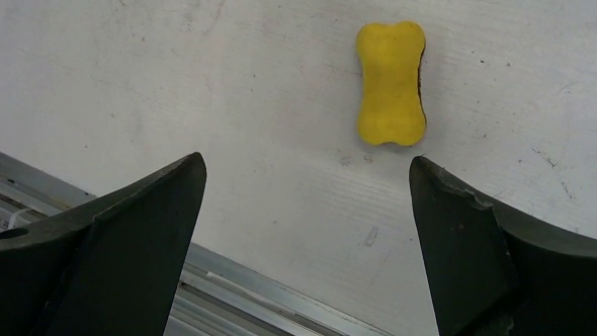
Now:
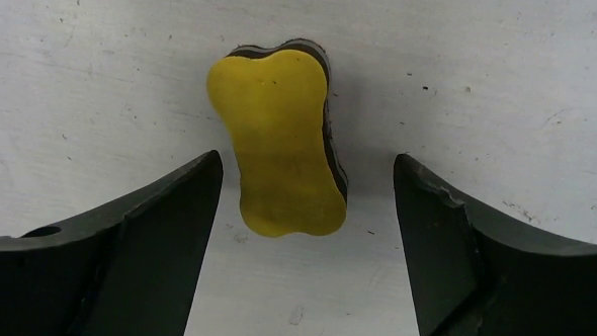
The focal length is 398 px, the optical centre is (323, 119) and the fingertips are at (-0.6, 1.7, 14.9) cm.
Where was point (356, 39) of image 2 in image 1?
[442, 28]
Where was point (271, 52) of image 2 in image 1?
[395, 22]
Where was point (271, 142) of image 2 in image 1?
[386, 74]
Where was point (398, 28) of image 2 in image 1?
[467, 24]
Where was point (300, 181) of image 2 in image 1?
[399, 102]
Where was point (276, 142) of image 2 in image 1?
[389, 74]
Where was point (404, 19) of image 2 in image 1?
[471, 19]
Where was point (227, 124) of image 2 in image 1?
[362, 60]
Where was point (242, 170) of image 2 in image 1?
[364, 90]
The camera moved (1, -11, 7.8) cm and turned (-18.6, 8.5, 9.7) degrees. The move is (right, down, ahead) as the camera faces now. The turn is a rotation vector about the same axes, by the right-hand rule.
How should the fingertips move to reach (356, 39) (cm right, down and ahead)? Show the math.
In image 1: (442, 28)
Lens distortion: small
With the camera's turn undone = (442, 28) rotated by (18.6, -8.5, -9.7) degrees = (362, -136)
Shift in y = -136 - 39 = -175 px
Pixels from centre = -136 - 119 = -255 px
Depth = (focal length * move down - pixels from centre * move ahead) / shift = (398 * (-11) - (-255) * 7.8) / (-175) = (-4378 - (-1989)) / (-175) = -2389 / (-175) = 13.7 cm
Right of the camera = (x - centre x) * depth / focal length = (356 - 323) * 13.7 / 398 = 1.1 cm
Down from the camera = (y - centre y) * depth / focal length = (39 - 119) * 13.7 / 398 = -2.8 cm
Offset = (right, down, depth) - fingertips = (1.1, -2.8, 13.7) - (-0.6, 1.7, 14.9) = (1.7, -4.5, -1.2) cm
Between the fingers? no
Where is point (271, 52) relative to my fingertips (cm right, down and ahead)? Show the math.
In image 1: (395, 22)
Lens distortion: small
With the camera's turn undone = (395, 22) rotated by (18.6, -8.5, -9.7) degrees = (310, -137)
Shift in y = -137 - 52 = -189 px
Pixels from centre = -137 - 119 = -256 px
Depth = (focal length * move down - pixels from centre * move ahead) / shift = (398 * (-11) - (-256) * 7.8) / (-189) = (-4378 - (-1996.8)) / (-189) = -2381.2 / (-189) = 12.6 cm
Right of the camera = (x - centre x) * depth / focal length = (271 - 323) * 12.6 / 398 = -1.6 cm
Down from the camera = (y - centre y) * depth / focal length = (52 - 119) * 12.6 / 398 = -2.1 cm
Offset = (right, down, depth) - fingertips = (-1.6, -2.1, 12.6) - (-0.6, 1.7, 14.9) = (-1.0, -3.8, -2.3) cm
Between the fingers? no
